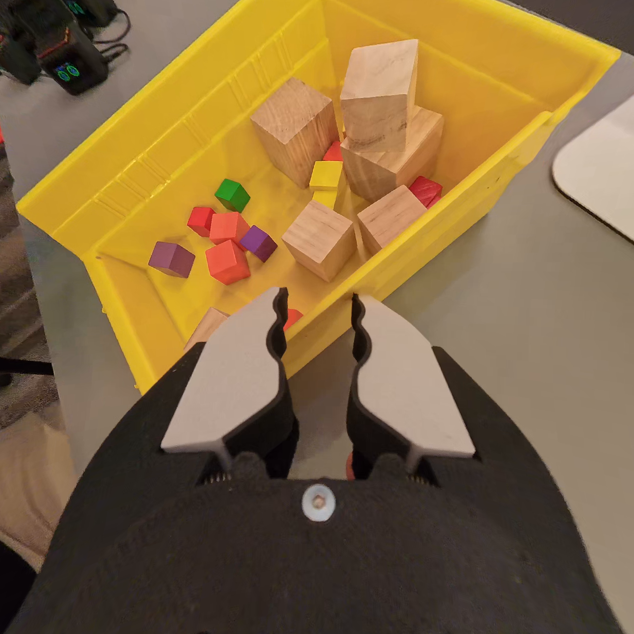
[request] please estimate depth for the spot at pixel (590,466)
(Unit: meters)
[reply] 0.157 m
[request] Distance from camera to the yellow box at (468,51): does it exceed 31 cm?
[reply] no
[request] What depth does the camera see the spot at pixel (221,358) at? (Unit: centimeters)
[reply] 8.6 cm
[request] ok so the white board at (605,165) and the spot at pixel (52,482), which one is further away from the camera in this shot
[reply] the spot at pixel (52,482)
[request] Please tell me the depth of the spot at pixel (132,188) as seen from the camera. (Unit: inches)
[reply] 8.6 in
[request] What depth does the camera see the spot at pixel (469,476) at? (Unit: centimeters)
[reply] 5.8 cm
